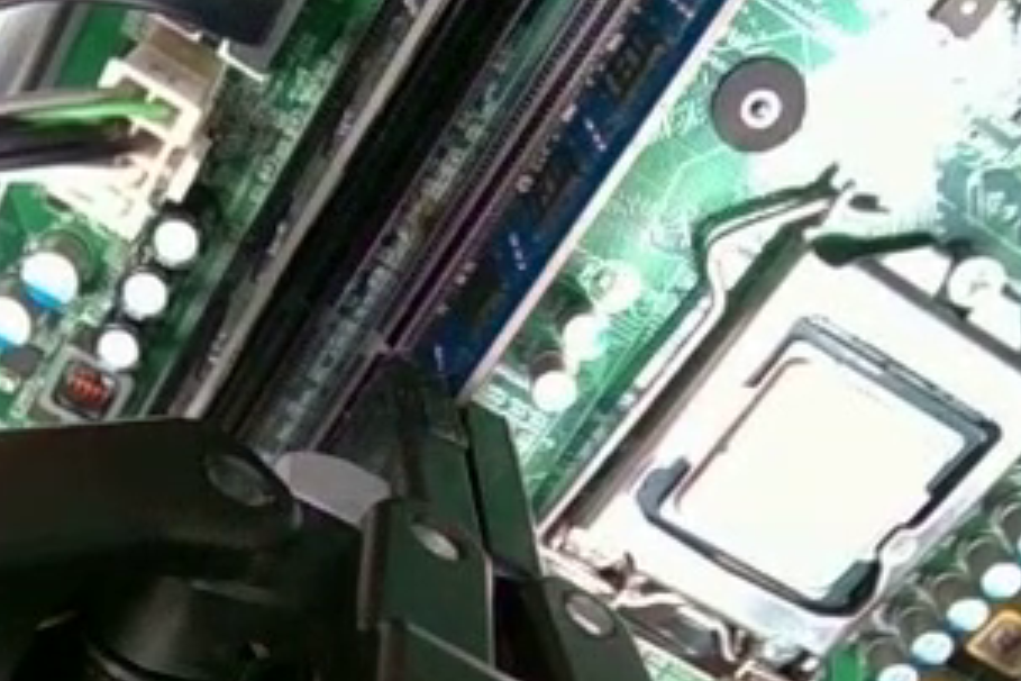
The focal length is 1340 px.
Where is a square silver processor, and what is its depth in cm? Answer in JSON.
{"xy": [850, 412], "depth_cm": 18.7}
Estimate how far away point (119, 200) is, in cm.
16.0
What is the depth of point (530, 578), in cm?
13.4
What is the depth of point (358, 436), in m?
0.181
